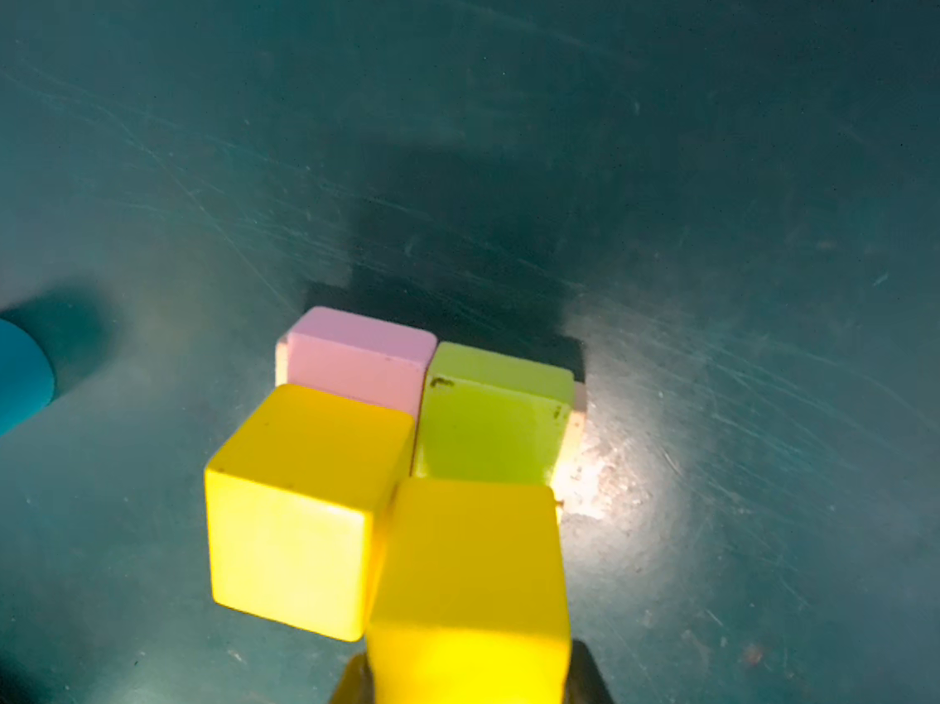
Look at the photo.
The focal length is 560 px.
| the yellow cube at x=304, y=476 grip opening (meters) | 0.031 |
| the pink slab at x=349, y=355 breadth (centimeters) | 1.7 |
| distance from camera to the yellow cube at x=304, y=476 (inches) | 3.8 |
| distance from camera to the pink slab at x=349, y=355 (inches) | 4.5 |
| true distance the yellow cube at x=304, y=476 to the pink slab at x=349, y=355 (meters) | 0.027 |
